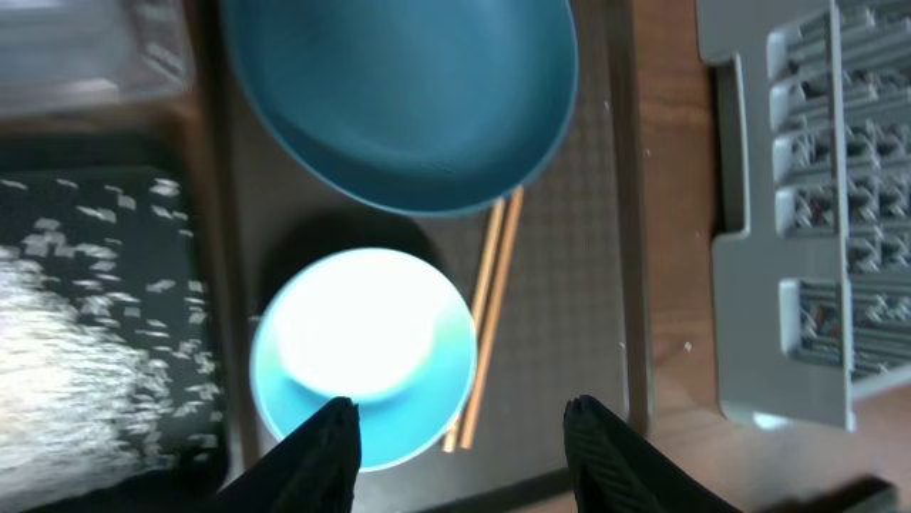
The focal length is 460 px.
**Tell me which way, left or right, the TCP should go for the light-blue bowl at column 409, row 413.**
left

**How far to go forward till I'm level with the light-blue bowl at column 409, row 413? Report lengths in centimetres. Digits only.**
14

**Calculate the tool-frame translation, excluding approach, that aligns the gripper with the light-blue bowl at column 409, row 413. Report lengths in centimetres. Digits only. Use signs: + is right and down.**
-3, 14

